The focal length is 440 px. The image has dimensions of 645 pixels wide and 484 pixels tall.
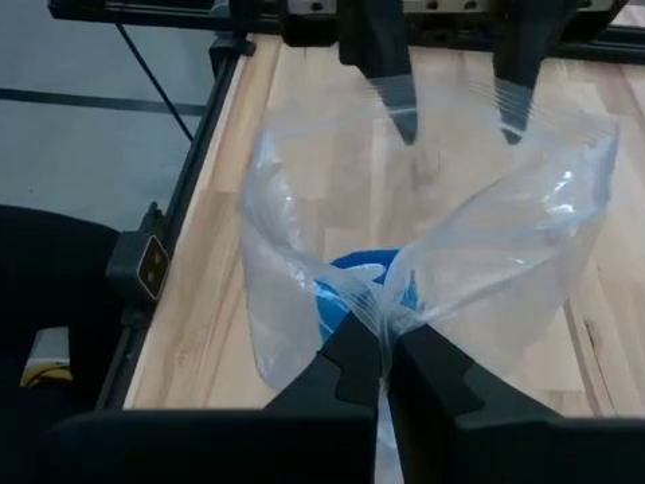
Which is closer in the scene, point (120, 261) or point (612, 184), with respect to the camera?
point (120, 261)

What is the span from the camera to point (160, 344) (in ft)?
1.18

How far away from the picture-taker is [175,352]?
356 mm

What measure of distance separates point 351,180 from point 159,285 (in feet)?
0.72

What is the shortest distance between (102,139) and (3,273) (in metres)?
1.15

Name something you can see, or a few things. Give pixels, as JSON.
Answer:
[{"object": "blue roll", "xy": [360, 281]}, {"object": "clear plastic bag", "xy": [449, 256]}]

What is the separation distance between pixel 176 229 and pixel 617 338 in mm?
417

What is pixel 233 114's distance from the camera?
1.730 feet

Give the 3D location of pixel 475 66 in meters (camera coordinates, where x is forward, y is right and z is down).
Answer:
(0.595, 0.213, -0.244)

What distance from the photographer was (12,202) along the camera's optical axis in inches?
57.44

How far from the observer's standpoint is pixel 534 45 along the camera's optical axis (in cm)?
20.2

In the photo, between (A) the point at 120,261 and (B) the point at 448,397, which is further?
(A) the point at 120,261

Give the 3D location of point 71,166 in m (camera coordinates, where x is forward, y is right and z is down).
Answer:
(1.552, -0.874, -0.266)

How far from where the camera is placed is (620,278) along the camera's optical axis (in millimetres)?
404

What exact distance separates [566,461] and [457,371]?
1.30 inches

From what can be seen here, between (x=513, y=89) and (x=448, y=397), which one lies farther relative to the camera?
(x=513, y=89)

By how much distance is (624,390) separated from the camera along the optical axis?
343mm

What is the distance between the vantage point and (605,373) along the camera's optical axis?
35.1cm
